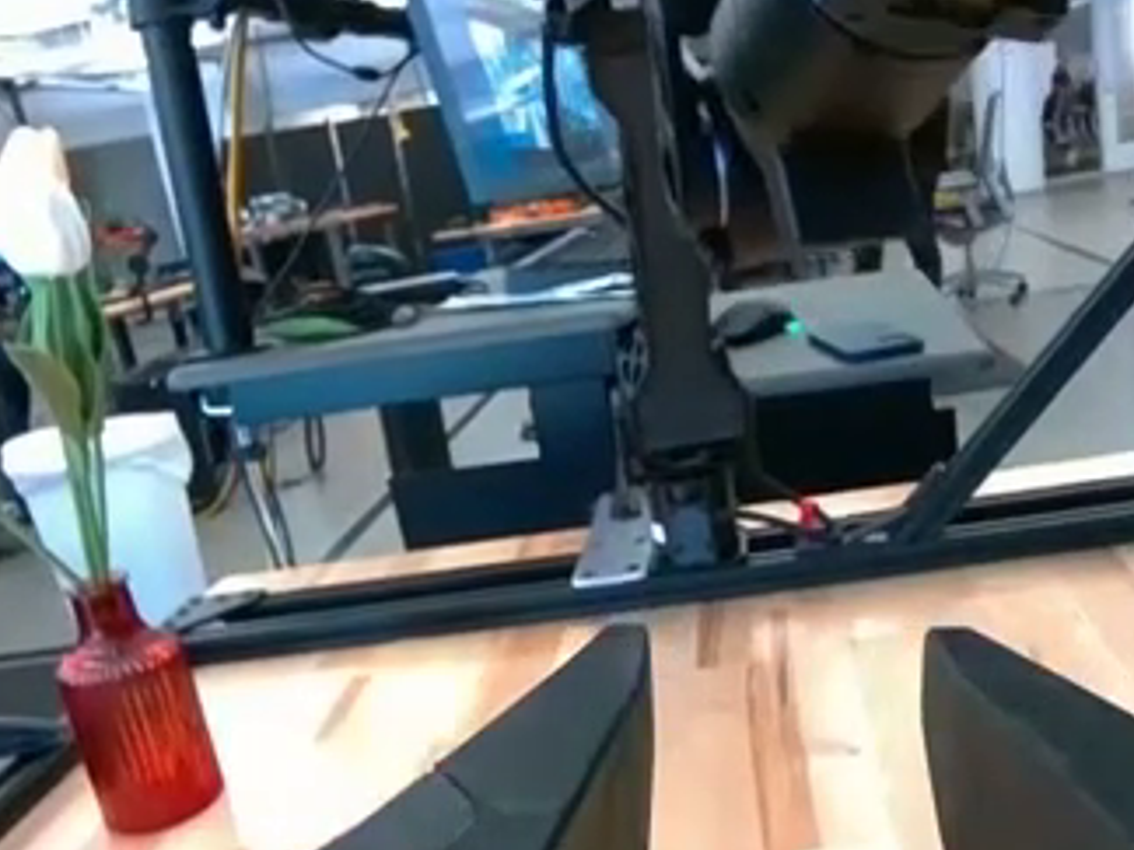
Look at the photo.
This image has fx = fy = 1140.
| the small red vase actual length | 12.5 cm |
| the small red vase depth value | 54.8 cm |
